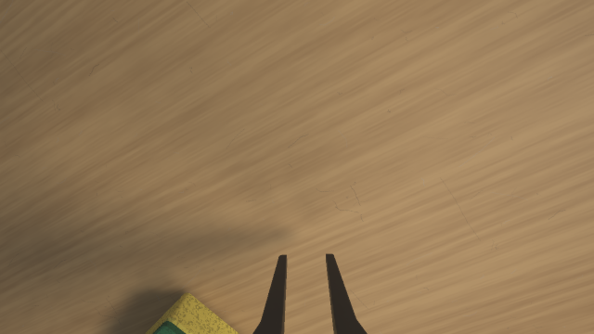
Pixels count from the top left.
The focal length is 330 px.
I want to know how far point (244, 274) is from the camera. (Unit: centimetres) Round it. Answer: about 21 centimetres
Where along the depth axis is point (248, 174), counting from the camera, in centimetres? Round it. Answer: about 19 centimetres
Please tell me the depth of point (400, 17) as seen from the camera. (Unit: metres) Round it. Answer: about 0.16 metres
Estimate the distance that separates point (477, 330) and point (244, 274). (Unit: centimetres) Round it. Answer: about 15 centimetres
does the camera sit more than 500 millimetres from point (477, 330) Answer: no
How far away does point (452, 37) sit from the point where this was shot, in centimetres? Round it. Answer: about 16 centimetres
